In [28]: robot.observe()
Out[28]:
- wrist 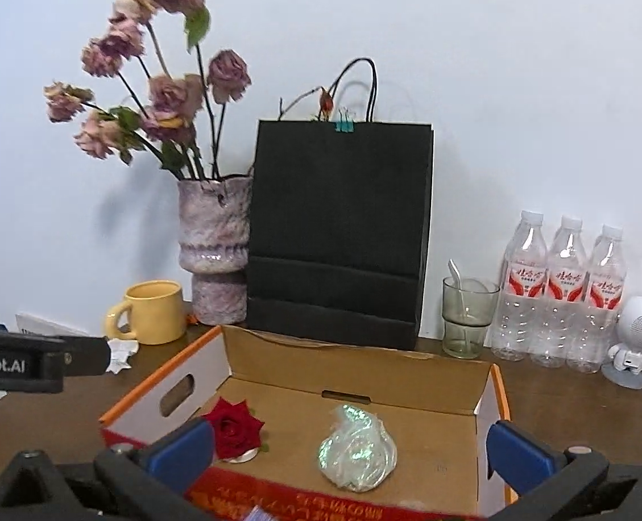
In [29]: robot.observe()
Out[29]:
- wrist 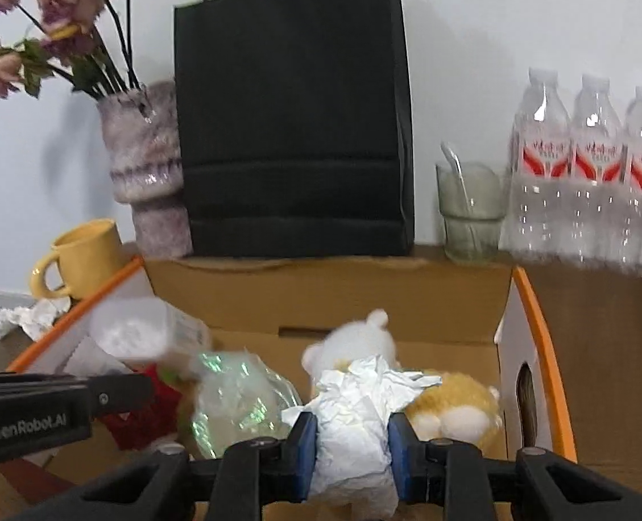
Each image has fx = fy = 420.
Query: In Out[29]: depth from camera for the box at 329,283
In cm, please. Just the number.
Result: 33.5
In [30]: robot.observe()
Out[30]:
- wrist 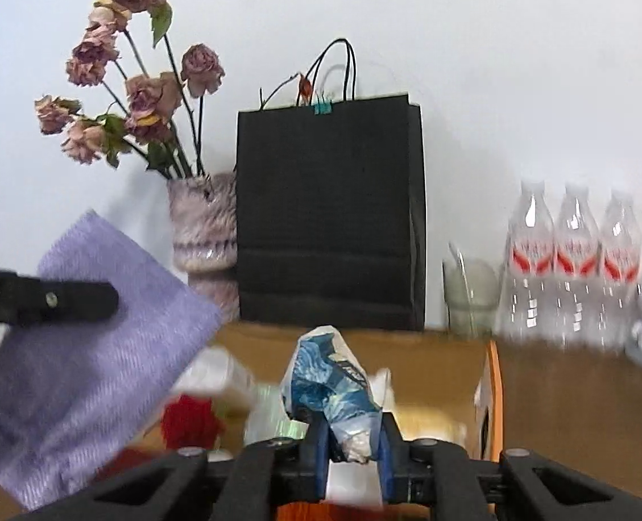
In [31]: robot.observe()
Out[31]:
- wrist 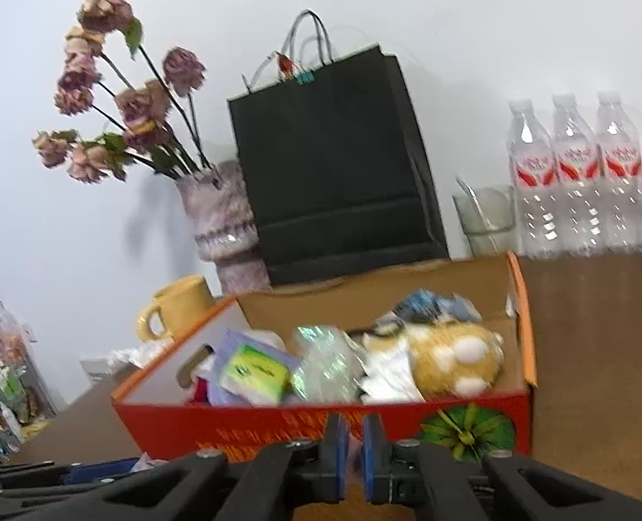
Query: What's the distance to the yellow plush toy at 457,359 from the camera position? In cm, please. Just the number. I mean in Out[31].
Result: 29.1
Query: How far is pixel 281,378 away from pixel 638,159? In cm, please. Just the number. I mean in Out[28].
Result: 61.5
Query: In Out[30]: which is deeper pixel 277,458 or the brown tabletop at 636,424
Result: brown tabletop at 636,424
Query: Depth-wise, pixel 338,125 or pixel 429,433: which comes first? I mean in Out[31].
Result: pixel 429,433
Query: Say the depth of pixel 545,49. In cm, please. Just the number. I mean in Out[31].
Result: 48.4
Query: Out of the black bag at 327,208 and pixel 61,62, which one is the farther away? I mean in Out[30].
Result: pixel 61,62
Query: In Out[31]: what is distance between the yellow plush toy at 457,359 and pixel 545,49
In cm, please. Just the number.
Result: 47.6
